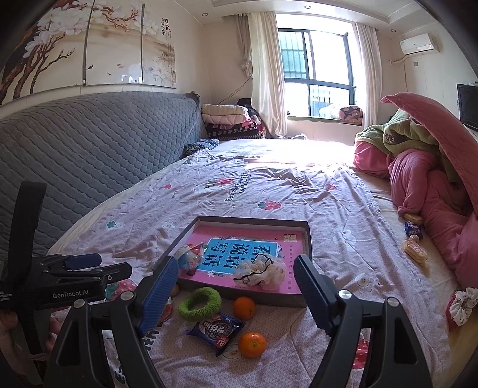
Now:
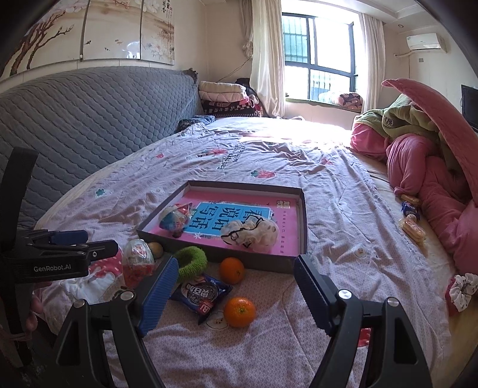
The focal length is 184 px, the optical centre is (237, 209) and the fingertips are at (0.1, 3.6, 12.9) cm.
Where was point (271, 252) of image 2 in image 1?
[279, 290]
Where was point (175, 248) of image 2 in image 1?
[190, 287]
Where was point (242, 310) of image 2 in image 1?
[255, 344]
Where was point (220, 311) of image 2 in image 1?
[235, 343]
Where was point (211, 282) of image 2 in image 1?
[226, 320]
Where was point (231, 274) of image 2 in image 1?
[244, 311]
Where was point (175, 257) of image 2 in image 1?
[192, 296]
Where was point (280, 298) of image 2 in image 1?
[288, 330]
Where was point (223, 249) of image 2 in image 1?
[235, 289]
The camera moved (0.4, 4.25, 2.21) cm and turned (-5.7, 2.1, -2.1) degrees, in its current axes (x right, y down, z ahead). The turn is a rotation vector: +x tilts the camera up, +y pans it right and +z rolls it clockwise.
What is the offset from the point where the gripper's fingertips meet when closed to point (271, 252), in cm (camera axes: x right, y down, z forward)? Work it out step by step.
Same point in image 1: (279, 290)
Lens distortion: too large to triangulate
Estimated depth ~ 28.9 cm
Right of the camera ~ 5.5 cm
Down from the camera ~ 7.1 cm
Offset = (right, down, depth) - fingertips = (5.5, 7.1, 28.9) - (0.1, 3.6, 12.9) = (5.4, 3.5, 16.0) cm
Between the fingers? no
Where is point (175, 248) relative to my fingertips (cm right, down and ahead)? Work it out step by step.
Same point in image 1: (190, 287)
Lens distortion: too large to triangulate
Estimated depth ~ 29.7 cm
Right of the camera ~ -10.6 cm
Down from the camera ~ 6.7 cm
Offset = (right, down, depth) - fingertips = (-10.6, 6.7, 29.7) - (0.1, 3.6, 12.9) = (-10.7, 3.1, 16.8) cm
Between the fingers? no
